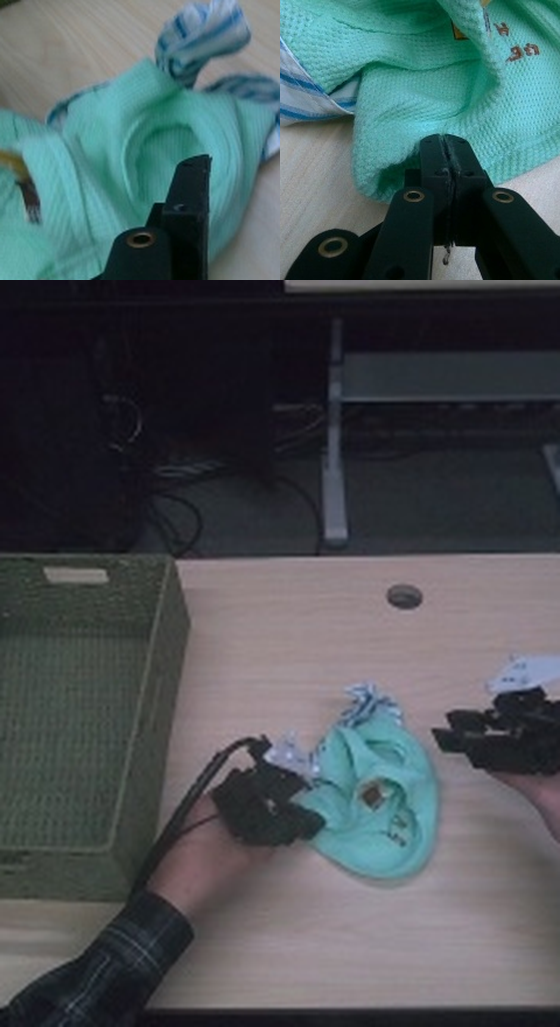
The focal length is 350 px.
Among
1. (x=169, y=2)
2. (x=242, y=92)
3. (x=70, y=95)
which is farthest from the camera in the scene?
(x=169, y=2)

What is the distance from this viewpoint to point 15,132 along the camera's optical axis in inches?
8.02

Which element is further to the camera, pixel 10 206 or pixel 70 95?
pixel 70 95

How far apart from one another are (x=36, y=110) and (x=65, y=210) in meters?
0.11

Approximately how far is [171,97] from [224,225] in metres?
0.07

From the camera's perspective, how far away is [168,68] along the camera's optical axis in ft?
0.57

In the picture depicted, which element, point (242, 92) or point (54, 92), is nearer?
point (242, 92)

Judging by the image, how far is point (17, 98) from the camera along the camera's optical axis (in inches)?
10.31

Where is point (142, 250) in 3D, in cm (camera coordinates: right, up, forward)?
(0.1, -2.1, 6.8)

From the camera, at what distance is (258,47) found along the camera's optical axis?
0.24 m

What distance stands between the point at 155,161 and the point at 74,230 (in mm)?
54

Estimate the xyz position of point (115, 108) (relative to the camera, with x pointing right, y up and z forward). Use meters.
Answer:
(-0.011, 0.015, 0.179)

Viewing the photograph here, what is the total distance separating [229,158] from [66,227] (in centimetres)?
7.8

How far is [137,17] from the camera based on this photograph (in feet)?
0.95

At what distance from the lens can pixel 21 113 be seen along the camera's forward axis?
0.829ft

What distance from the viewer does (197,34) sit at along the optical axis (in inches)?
6.20

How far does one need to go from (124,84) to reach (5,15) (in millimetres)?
196

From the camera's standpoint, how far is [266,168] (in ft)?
0.61

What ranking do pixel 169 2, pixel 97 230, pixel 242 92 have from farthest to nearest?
1. pixel 169 2
2. pixel 242 92
3. pixel 97 230

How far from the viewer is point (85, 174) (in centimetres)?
16.2

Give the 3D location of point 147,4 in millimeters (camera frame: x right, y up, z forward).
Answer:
(7, 112, 298)

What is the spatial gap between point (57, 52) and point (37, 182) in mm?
147

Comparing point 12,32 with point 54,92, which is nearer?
point 54,92
